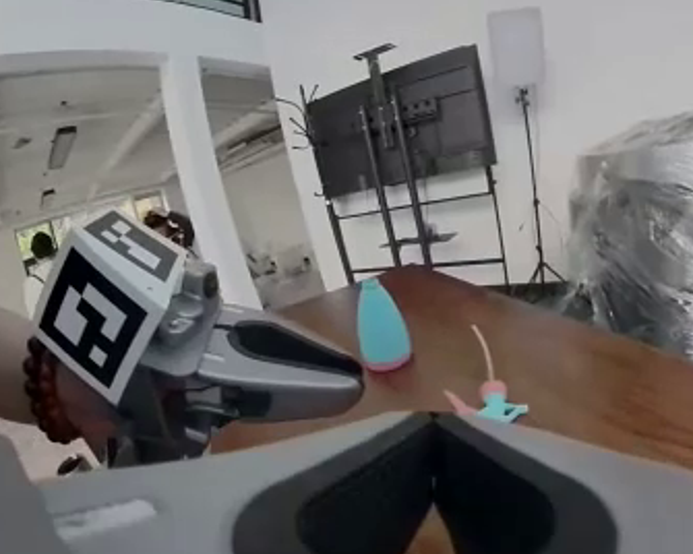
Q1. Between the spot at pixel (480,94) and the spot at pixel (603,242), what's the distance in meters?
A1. I get 1.27 meters.

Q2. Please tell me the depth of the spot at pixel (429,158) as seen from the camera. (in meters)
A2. The depth is 1.65 meters.

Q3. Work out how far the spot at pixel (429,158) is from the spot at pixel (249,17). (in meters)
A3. I'd say 2.37 meters.

